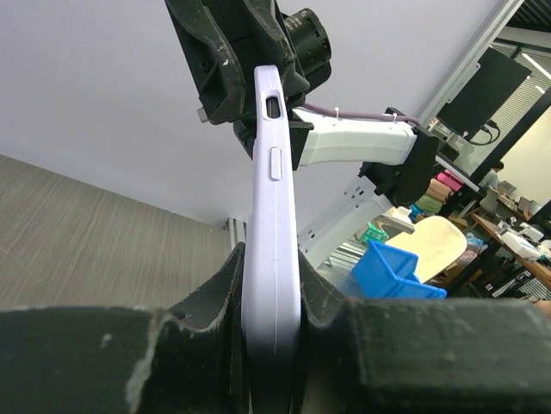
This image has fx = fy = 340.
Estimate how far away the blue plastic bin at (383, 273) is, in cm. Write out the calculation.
Real size ≈ 24.1 cm
Edge pixels: (356, 264), (445, 293)
Apparent size = sqrt((445 - 356)^2 + (293 - 264)^2) = 94 px
Depth = focal length * real size / apparent size = 340 * 24.1 / 94 = 87.2 cm
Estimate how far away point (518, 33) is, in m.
4.250
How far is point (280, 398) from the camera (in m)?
0.081
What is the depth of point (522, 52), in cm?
422.6
